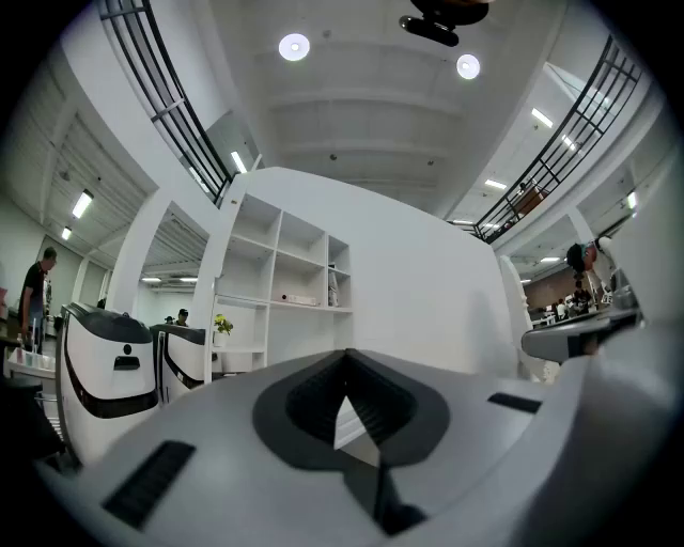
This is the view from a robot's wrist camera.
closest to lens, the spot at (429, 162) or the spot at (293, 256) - The spot at (293, 256).
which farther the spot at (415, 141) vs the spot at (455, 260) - The spot at (415, 141).
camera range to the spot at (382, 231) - 6.1 feet.
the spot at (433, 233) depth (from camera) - 6.2 feet.
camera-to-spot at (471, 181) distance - 12.7 feet.
